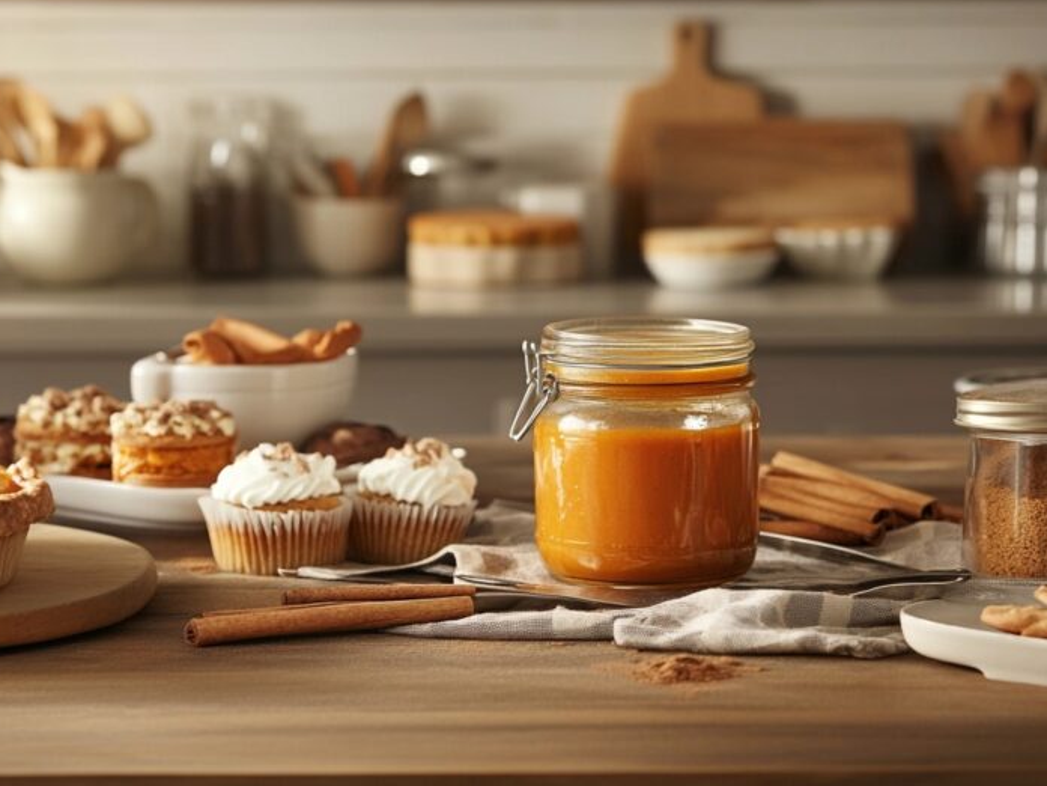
Q1. The tall glass jar with lid at (x=643, y=449): how wide?
(1) 0.17 m
(2) 0.10 m
(3) 0.06 m
A1. 2

Q2. Would you say the white ceramic bowl at (x=256, y=393) or the striped linen napkin is farther from the camera?
(1) the striped linen napkin
(2) the white ceramic bowl
A2. 2

Q3. what length is the cinnamon stick at (x=318, y=618)
(1) 0.08 m
(2) 0.13 m
(3) 0.20 m
A3. 2

Q4. what length is the white ceramic bowl at (x=256, y=393)
(1) 0.06 m
(2) 0.03 m
(3) 0.24 m
(4) 0.12 m
A4. 4

Q5. Let me know the length of the jar metal clamp lid at (x=622, y=353).
(1) 0.48 m
(2) 0.22 m
(3) 0.10 m
(4) 0.05 m
A5. 3

